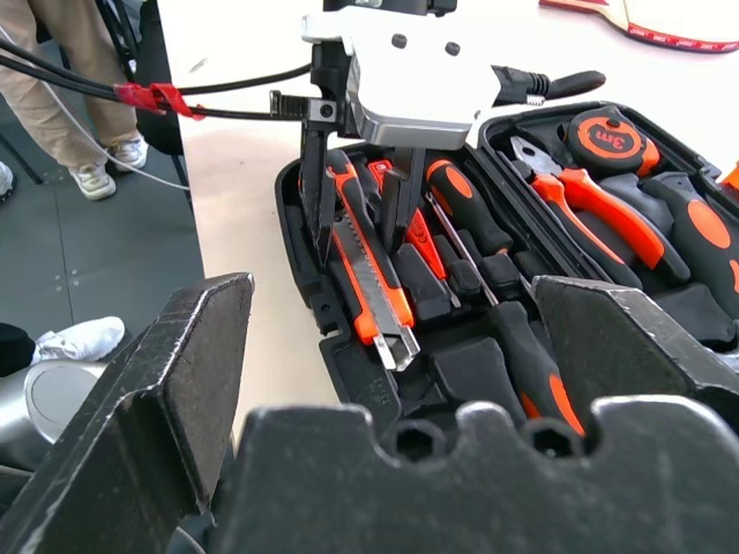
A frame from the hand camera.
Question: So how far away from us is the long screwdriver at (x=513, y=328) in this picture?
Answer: Approximately 224 mm

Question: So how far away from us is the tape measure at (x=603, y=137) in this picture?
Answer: Approximately 311 mm

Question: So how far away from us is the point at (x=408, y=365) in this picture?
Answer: Approximately 212 mm

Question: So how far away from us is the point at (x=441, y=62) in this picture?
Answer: Approximately 162 mm

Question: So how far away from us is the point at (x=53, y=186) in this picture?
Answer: Approximately 1436 mm

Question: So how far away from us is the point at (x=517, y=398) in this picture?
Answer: Approximately 204 mm

